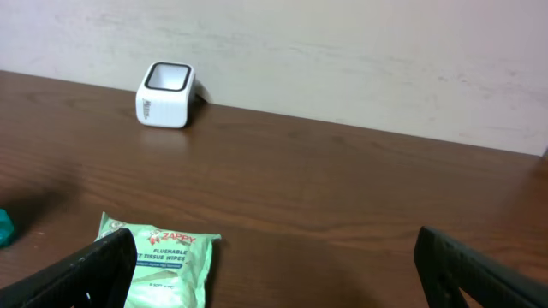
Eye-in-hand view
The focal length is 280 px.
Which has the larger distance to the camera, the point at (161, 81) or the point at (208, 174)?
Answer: The point at (161, 81).
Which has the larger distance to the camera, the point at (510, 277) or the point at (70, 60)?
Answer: The point at (70, 60).
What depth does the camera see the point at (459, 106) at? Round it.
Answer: 57 centimeters.
